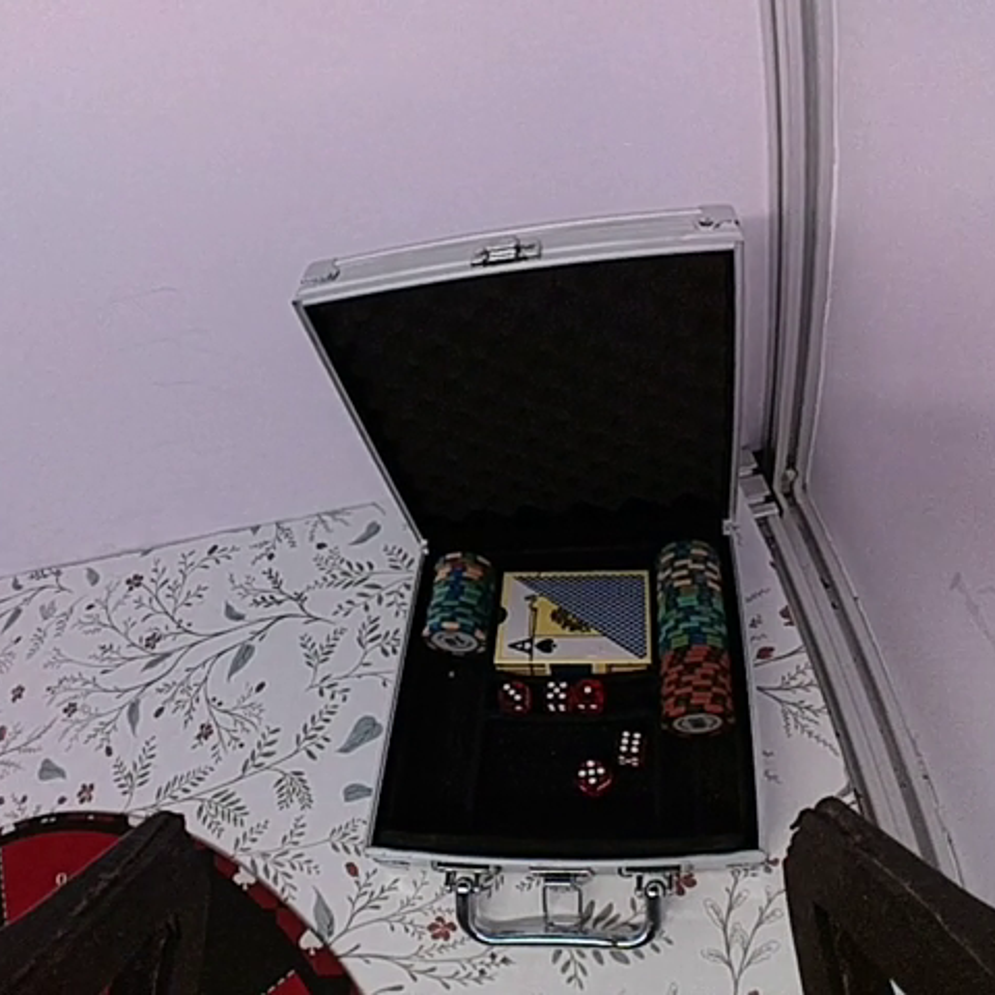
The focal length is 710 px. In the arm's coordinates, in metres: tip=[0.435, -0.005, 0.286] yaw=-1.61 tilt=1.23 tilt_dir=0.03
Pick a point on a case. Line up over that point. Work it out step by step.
Case: at (535, 378)
Spot straight below the gripper: (610, 991)
Gap right in the picture ≈ 0.004 m
Gap up in the picture ≈ 0.261 m
Picture right, in the arm's axes = (cos(yaw), sin(yaw)) = (cos(-1.61), sin(-1.61)) = (-0.039, -0.999)
Picture up, in the arm's axes = (-sin(yaw), cos(yaw)) = (0.999, -0.039)
Move = gap right · picture right + gap up · picture up = 0.004 · (-0.039, -0.999) + 0.261 · (0.999, -0.039) = (0.261, -0.014) m
New position = tip + move = (0.435, -0.005) + (0.261, -0.014) = (0.696, -0.019) m
Distance to move = √(0.261² + (-0.014)²) = 0.261 m
Lined up already (within 0.02 m)? 0.261 ≥ 0.02, so no
